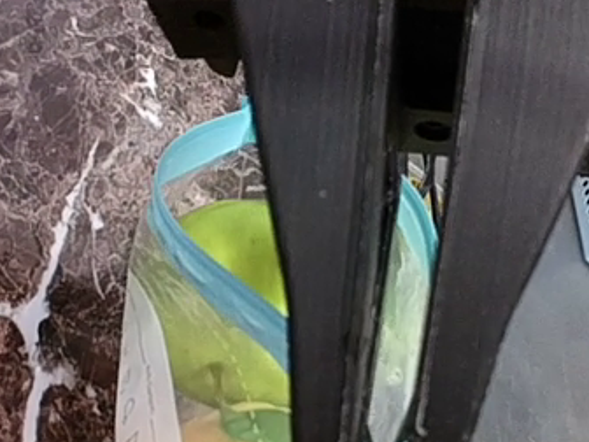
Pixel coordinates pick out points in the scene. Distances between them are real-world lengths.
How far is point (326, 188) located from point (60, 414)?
0.614ft

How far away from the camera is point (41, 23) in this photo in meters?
0.299

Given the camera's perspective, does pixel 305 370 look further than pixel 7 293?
No

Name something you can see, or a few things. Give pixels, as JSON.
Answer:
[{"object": "green fruit", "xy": [207, 339]}]

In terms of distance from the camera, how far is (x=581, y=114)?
5.8cm

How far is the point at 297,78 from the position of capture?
0.066 metres

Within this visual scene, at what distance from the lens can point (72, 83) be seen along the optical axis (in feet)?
0.962

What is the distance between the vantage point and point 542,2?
0.190ft

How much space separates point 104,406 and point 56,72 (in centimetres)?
17.1

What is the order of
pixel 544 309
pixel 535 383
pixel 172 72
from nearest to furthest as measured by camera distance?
pixel 172 72
pixel 535 383
pixel 544 309

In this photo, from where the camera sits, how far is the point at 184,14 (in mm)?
97

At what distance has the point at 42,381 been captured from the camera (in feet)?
0.693

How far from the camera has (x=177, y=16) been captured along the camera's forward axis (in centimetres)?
9.8

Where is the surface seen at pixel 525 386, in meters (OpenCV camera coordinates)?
(0.165, 0.118, 0.398)

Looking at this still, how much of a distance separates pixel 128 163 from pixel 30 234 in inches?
2.69

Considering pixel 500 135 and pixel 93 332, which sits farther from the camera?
pixel 93 332

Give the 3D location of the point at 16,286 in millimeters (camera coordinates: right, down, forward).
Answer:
(-112, 25, 224)
